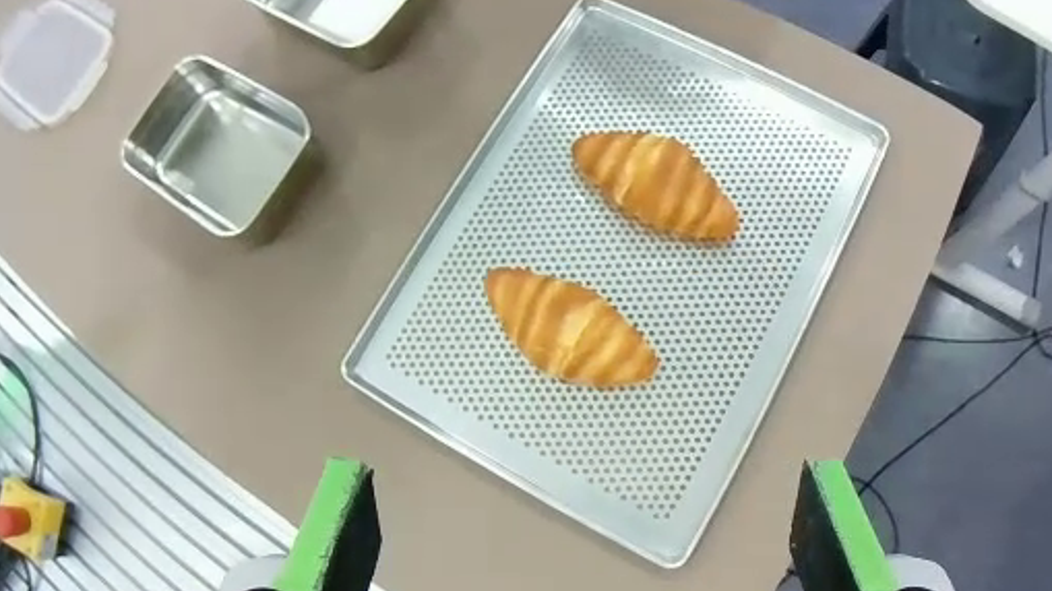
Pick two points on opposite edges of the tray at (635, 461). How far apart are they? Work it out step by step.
Real span ≈ 30.8 cm
Edge pixels: (461, 174), (790, 357)
Span in the image = √((790 - 461)² + (357 - 174)²) = 376 px
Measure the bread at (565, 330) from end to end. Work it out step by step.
Real span ≈ 13.4 cm
Edge pixels: (489, 305), (658, 361)
Span in the image = √((658 - 489)² + (361 - 305)²) = 178 px
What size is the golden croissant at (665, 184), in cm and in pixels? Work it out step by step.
Real span ≈ 14.4 cm
Edge pixels: (578, 140), (739, 221)
Span in the image = √((739 - 578)² + (221 - 140)²) = 180 px
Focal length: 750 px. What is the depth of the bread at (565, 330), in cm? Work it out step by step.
Distance from the camera = focal length × real span / span in the image = 750 × 13.4 / 178 = 56.5 cm
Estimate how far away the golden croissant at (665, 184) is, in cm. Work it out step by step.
Distance from the camera = focal length × real span / span in the image = 750 × 14.4 / 180 = 60.0 cm
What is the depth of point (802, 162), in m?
0.61
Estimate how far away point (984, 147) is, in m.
1.25
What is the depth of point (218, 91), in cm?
65.9
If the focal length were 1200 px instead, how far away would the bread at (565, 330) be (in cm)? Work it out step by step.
Distance from the camera = focal length × real span / span in the image = 1200 × 13.4 / 178 = 90.3 cm
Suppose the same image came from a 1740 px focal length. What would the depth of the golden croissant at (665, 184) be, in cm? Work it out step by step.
Distance from the camera = focal length × real span / span in the image = 1740 × 14.4 / 180 = 139.2 cm
